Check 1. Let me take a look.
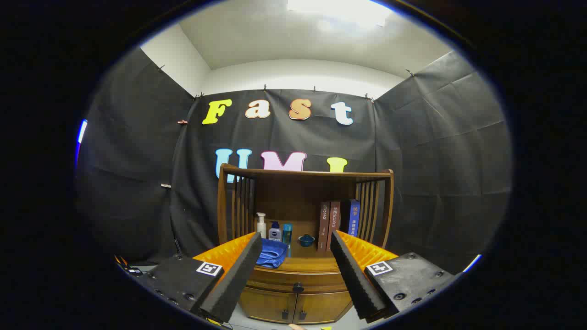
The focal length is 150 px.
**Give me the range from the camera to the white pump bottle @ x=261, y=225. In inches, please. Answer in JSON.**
{"value_in": 24.3}

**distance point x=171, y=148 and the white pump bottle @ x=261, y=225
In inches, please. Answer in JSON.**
{"value_in": 47.7}

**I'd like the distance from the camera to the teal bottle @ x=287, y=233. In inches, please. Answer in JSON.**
{"value_in": 23.8}

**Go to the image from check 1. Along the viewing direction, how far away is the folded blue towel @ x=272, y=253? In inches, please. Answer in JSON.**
{"value_in": 17.5}

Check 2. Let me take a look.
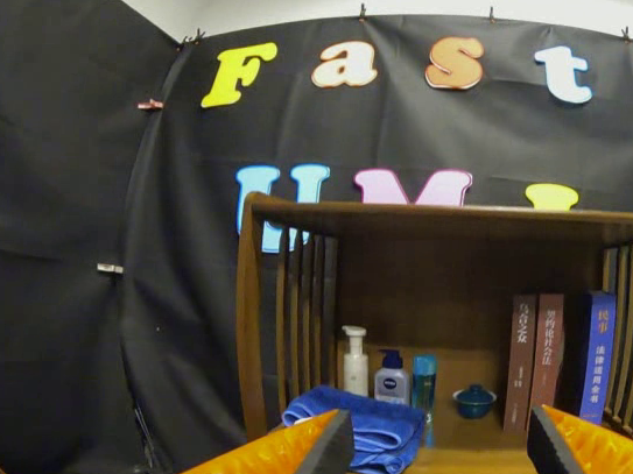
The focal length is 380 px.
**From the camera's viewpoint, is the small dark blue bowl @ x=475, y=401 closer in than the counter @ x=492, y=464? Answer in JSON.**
{"value": false}

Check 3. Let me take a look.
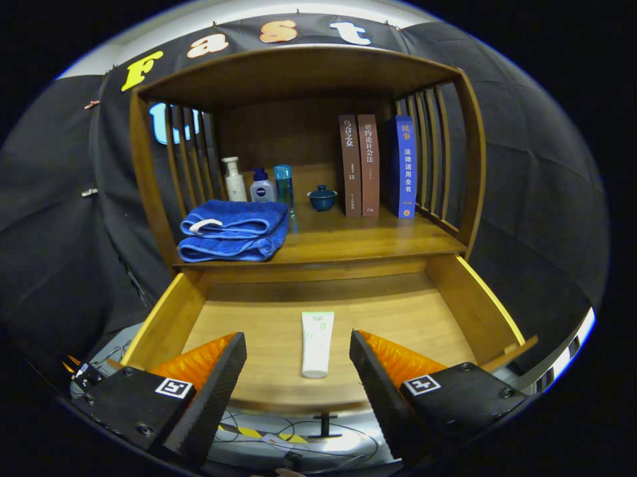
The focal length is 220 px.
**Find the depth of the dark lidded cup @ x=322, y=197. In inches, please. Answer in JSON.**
{"value_in": 20.1}

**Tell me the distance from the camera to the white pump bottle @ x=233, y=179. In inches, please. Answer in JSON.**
{"value_in": 18.6}

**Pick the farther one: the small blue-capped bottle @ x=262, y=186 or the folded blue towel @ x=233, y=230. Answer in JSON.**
{"value": "small blue-capped bottle"}

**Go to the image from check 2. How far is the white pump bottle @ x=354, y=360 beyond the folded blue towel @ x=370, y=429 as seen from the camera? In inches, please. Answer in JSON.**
{"value_in": 7.2}

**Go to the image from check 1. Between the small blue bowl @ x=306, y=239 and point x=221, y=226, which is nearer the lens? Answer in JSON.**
{"value": "point x=221, y=226"}

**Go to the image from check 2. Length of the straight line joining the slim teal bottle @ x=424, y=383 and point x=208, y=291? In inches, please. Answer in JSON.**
{"value_in": 34.2}

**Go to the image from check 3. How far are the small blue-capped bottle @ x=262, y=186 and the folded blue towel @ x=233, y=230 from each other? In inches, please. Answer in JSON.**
{"value_in": 8.5}

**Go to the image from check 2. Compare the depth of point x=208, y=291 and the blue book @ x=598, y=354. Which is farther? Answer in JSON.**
{"value": "point x=208, y=291"}

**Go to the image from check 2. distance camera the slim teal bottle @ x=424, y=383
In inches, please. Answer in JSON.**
{"value_in": 22.5}

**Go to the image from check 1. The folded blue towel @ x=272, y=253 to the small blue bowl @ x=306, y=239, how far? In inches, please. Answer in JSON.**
{"value_in": 8.5}

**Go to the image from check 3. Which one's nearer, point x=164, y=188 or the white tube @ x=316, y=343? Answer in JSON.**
{"value": "white tube @ x=316, y=343"}

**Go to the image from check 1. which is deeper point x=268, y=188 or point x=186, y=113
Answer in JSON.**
{"value": "point x=186, y=113"}

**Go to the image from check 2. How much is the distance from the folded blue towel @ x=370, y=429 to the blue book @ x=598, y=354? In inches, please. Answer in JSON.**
{"value_in": 14.3}

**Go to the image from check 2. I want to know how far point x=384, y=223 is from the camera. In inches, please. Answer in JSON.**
{"value_in": 20.0}

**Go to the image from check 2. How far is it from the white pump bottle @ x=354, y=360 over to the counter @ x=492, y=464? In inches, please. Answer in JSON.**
{"value_in": 12.0}

